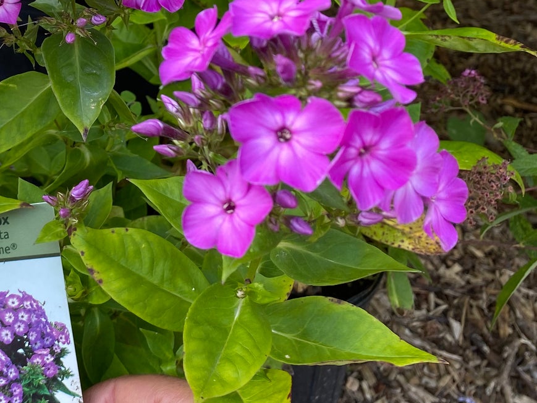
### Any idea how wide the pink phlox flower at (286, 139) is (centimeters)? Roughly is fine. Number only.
3

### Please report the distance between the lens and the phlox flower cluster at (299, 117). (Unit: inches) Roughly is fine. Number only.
15

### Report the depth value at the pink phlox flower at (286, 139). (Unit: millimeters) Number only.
377

